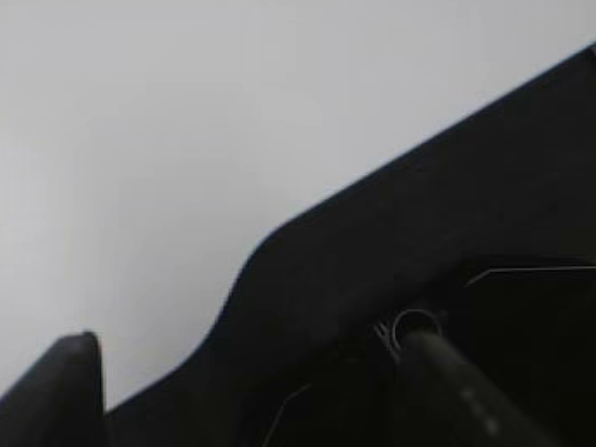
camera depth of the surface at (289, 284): 986 mm
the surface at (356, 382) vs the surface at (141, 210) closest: the surface at (141, 210)
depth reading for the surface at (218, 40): 314 mm
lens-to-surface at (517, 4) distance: 336 mm
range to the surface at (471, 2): 333 mm
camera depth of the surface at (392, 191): 1028 mm
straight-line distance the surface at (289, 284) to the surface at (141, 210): 692 mm
